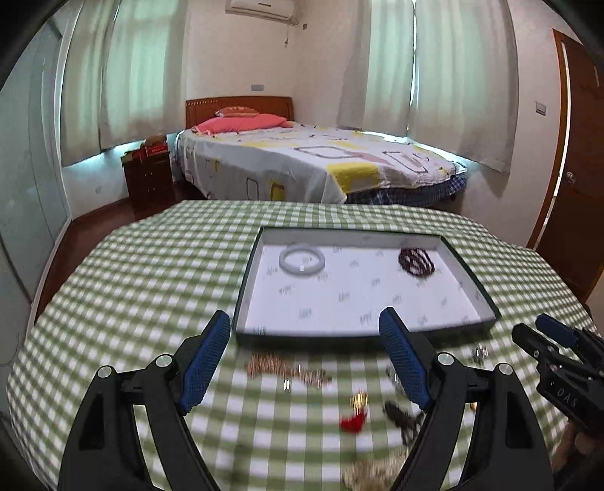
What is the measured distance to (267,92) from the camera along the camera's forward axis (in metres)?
2.318

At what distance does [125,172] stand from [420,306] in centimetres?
219.1

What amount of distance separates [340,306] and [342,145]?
0.973 meters

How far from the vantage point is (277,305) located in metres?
0.278

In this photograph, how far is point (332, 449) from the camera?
5.53 inches

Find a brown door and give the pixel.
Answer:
(581, 169)

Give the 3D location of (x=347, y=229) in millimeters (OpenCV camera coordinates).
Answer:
(70, -40, 385)

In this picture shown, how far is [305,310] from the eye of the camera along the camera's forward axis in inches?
10.78

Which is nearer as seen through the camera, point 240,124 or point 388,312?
point 388,312

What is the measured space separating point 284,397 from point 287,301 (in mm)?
125

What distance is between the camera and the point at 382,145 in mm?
1286

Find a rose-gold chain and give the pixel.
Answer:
(287, 369)

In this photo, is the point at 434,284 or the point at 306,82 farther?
the point at 306,82

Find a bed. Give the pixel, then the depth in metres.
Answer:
[321,162], 0.652 metres

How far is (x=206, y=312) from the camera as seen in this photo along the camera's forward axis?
262 mm

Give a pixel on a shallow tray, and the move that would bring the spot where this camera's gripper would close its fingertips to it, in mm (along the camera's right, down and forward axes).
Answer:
[245, 286], offset (-70, 5, 136)

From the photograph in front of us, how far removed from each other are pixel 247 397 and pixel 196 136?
2024mm

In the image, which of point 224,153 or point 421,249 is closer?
point 421,249

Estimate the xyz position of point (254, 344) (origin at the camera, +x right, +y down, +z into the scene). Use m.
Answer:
(-0.051, 0.091, 0.215)

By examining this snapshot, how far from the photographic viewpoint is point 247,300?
26.6 cm

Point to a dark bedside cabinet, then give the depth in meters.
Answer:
[149, 177], 1.621 meters

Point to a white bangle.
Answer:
(283, 261)

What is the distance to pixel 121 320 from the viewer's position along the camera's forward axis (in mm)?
228
